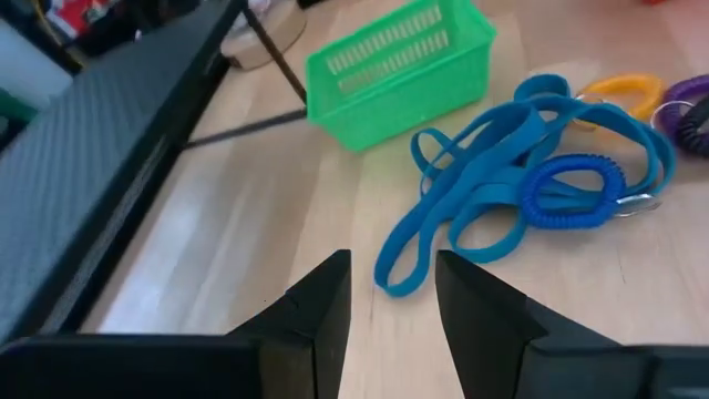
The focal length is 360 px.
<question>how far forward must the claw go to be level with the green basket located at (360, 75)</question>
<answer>~0.428 m</answer>
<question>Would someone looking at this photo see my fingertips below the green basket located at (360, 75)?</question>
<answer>yes</answer>
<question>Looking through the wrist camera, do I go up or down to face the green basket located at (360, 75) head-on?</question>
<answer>up</answer>
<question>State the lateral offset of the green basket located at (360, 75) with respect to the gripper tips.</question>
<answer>left by 0.008 m</answer>
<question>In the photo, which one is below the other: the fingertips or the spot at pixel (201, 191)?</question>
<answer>the fingertips</answer>
